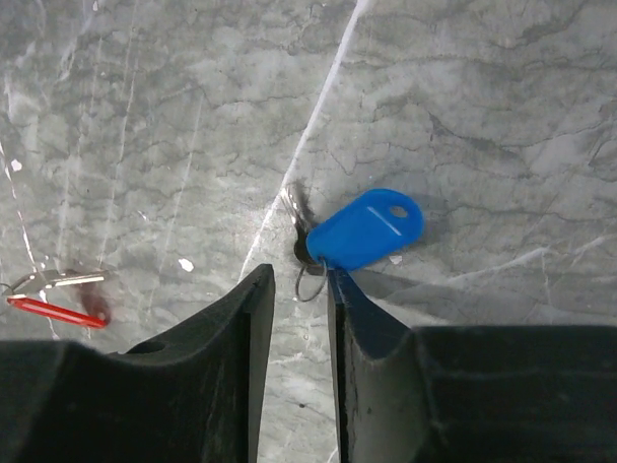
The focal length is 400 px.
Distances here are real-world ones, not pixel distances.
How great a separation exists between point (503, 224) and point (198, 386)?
0.103 m

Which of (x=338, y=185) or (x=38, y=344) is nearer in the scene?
(x=38, y=344)

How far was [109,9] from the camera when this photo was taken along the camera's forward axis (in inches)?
5.90

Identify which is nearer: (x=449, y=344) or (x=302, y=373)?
(x=449, y=344)

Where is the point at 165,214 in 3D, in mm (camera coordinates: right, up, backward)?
(-63, 7, -178)

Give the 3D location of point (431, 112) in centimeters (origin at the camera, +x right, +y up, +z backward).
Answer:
(3.7, 3.6, -11.7)

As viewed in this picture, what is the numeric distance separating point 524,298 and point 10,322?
1.046 ft

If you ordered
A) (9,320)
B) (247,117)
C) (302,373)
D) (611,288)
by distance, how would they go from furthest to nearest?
(9,320)
(302,373)
(247,117)
(611,288)

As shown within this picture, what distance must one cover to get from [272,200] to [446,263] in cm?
6.7

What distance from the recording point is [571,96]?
10.2 cm

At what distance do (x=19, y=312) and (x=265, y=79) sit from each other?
246 mm

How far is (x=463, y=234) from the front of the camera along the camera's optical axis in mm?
127

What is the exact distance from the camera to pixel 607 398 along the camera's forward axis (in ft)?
0.102

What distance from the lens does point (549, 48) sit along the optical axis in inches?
3.93

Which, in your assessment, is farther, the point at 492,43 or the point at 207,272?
the point at 207,272

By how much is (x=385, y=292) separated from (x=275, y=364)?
0.070 meters

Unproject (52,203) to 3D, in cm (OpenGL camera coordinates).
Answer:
(-13.4, 1.5, -21.0)

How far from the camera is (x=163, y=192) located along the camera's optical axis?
17.4 cm

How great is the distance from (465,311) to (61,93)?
0.191 m

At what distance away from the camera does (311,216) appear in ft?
0.485

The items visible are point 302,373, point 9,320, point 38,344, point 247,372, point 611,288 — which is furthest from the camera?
point 9,320

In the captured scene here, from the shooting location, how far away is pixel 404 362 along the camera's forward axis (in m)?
0.040

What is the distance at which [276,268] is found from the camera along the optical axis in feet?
0.537
